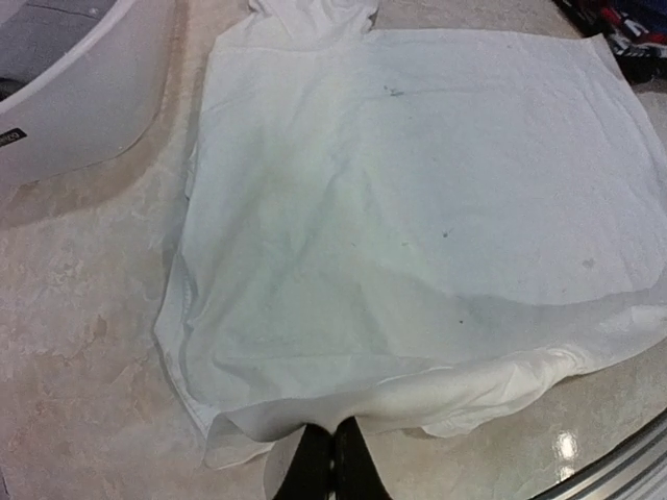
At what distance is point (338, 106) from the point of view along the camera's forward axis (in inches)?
13.10

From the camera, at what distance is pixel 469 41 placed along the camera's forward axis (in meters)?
0.380

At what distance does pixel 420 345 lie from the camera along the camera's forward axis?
266 millimetres

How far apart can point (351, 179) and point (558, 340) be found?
0.785 feet

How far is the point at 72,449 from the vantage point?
0.223 m

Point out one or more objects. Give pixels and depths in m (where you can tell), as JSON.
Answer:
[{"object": "white basket", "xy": [73, 104], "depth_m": 0.213}, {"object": "small dark label", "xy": [9, 136]}]

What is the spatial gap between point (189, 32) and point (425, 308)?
42.0cm

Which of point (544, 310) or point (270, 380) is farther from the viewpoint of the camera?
point (544, 310)

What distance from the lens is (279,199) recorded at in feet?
0.983

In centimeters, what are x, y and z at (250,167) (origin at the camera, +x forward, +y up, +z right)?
(29.9, 6.7, -7.0)

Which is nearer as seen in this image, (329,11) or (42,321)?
(42,321)

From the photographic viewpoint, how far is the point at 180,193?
301mm

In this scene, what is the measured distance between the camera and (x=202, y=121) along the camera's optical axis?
29.4cm

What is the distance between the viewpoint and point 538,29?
406mm

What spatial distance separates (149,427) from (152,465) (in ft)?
0.110

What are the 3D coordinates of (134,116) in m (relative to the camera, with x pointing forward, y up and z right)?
(0.288, 0.122, -0.187)

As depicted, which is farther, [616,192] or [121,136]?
[616,192]

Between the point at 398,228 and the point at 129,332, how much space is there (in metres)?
0.246
